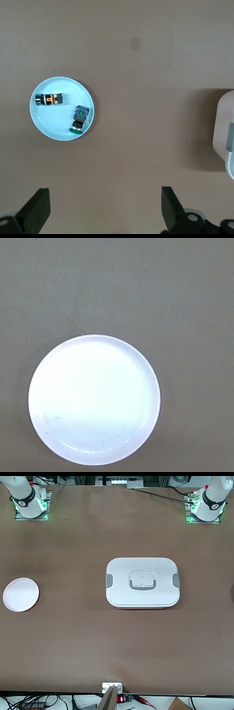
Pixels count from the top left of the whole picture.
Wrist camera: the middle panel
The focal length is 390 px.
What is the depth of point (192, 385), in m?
0.560
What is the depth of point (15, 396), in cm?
56.6
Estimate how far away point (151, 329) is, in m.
0.548
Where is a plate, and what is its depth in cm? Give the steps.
Location: (94, 400)
Endpoints: (28, 400), (160, 400)
Size in pixels = 160 - 28 = 132 px
Physical size ≈ 18.6 cm
Depth = focal length * physical size / size in pixels = 390 * 18.6 / 132 = 55.0 cm
